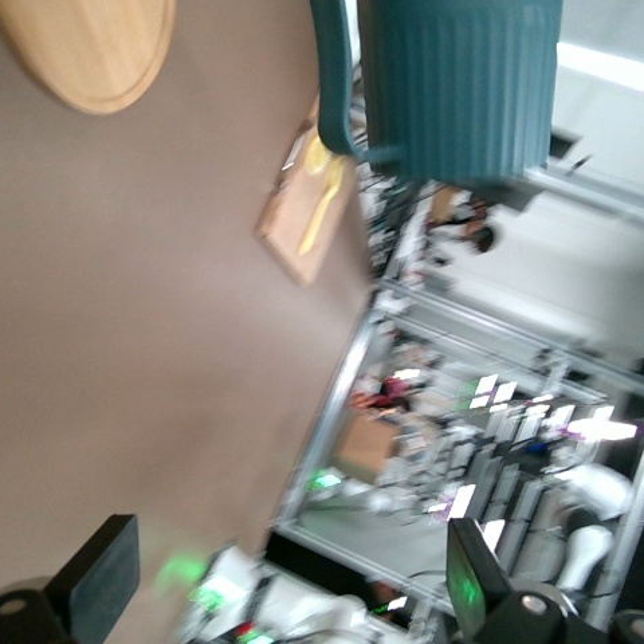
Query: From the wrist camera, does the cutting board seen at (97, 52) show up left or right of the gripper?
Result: left
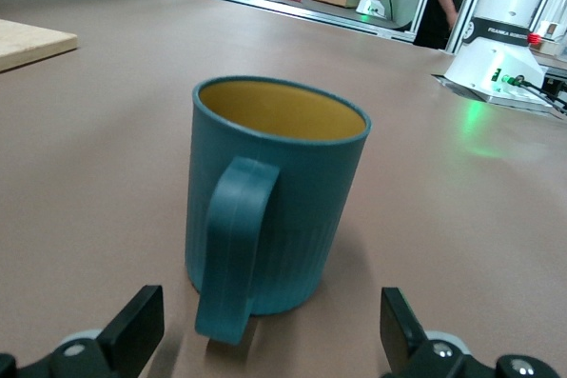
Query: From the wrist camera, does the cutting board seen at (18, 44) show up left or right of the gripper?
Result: left
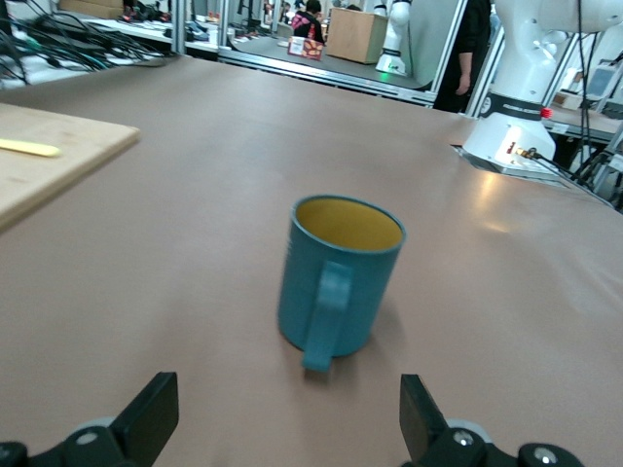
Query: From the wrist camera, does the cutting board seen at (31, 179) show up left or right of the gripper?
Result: left
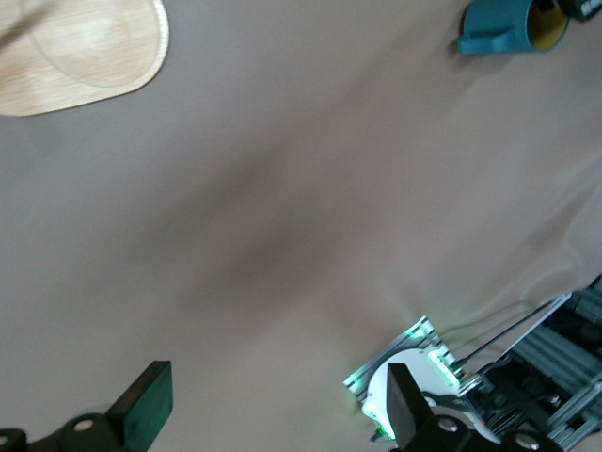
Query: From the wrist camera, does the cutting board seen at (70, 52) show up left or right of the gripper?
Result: left
